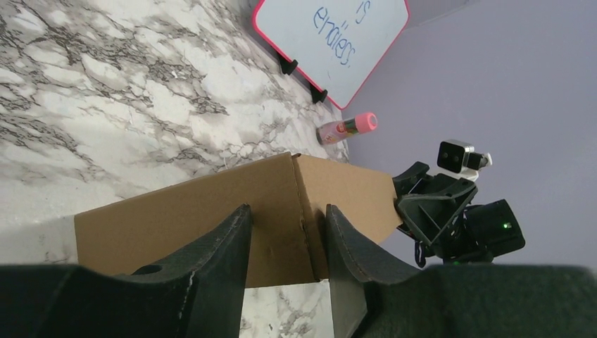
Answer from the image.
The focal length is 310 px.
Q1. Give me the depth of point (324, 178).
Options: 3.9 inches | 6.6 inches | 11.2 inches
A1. 6.6 inches

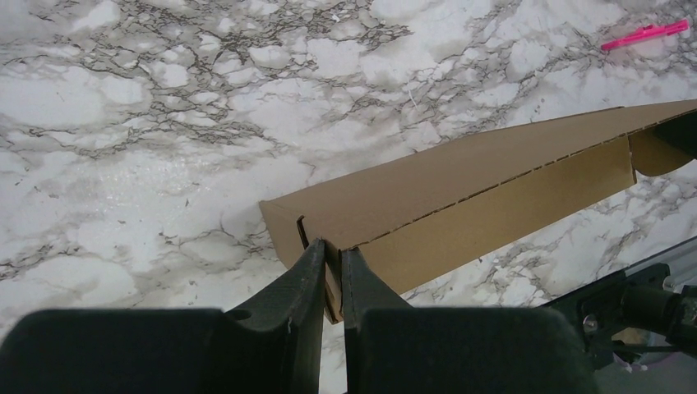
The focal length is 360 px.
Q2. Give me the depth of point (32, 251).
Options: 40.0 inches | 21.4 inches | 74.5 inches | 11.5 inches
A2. 11.5 inches

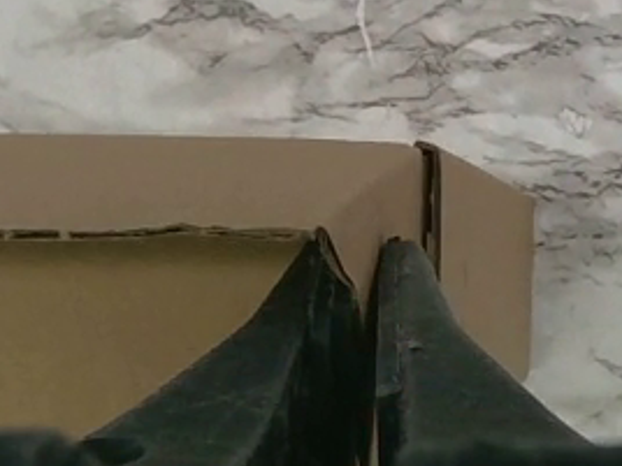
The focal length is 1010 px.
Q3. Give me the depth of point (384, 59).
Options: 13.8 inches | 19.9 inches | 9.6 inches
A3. 13.8 inches

